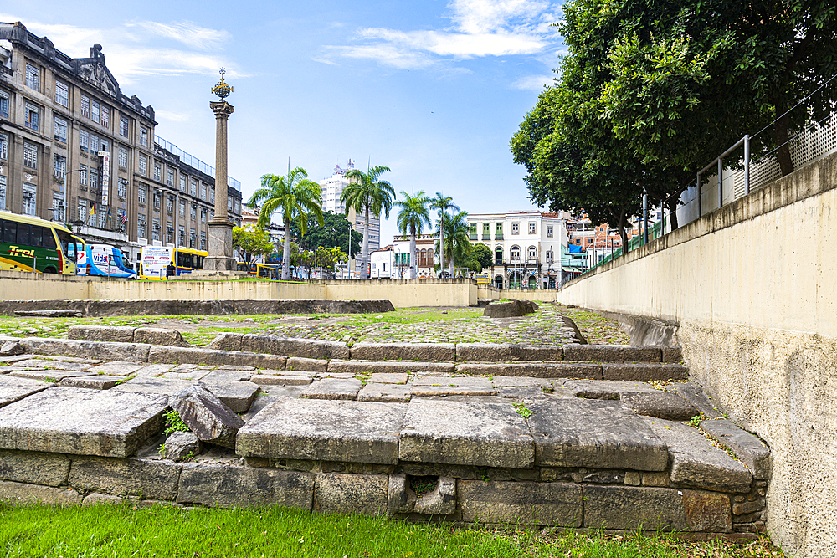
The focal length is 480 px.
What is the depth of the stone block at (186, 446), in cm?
332.4
